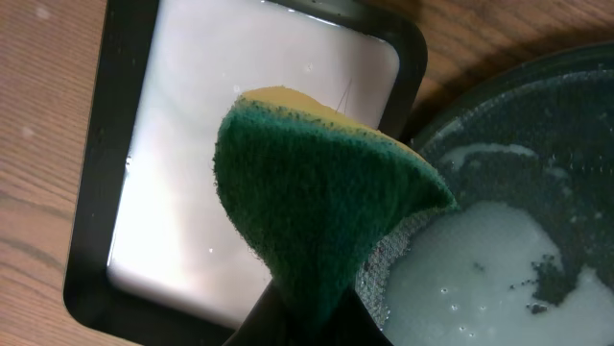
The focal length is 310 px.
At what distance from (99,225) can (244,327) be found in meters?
0.22

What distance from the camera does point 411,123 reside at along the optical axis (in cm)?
22.4

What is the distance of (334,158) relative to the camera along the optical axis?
68mm

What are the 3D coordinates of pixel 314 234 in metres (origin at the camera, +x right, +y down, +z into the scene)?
(0.001, 0.013, 0.069)

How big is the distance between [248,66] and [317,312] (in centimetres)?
18.7

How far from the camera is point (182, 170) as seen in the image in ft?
0.78

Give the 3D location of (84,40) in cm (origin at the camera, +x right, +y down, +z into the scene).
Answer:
(-16.4, -9.7, 22.5)

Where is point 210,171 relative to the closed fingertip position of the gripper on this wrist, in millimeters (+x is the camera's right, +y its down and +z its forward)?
(-74, -35, 141)

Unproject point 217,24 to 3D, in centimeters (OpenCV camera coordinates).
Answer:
(-6.3, -10.2, 21.3)

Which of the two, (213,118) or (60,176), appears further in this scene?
(60,176)

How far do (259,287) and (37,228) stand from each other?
19.5 centimetres

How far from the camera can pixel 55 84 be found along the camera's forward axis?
0.23 metres

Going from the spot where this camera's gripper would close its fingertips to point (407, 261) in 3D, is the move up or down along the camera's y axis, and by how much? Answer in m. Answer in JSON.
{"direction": "down", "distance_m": 0.035}

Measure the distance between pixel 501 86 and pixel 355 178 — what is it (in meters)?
0.19

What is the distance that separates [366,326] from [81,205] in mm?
221

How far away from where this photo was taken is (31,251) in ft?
0.87

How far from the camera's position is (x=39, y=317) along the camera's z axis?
0.28 meters

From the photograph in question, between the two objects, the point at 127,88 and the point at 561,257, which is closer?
the point at 127,88

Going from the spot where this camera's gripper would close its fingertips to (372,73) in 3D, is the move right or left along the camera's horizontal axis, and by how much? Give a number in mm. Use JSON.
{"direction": "right", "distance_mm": 44}

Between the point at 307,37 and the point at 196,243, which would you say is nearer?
the point at 307,37

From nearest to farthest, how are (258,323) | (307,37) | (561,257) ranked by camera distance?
1. (258,323)
2. (307,37)
3. (561,257)

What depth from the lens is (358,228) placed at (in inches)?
2.78

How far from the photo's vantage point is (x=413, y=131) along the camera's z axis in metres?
0.23

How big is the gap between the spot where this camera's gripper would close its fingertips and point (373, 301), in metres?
0.18

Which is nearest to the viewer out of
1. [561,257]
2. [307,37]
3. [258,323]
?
[258,323]

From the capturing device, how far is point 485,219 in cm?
23.1

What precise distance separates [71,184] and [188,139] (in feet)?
0.36
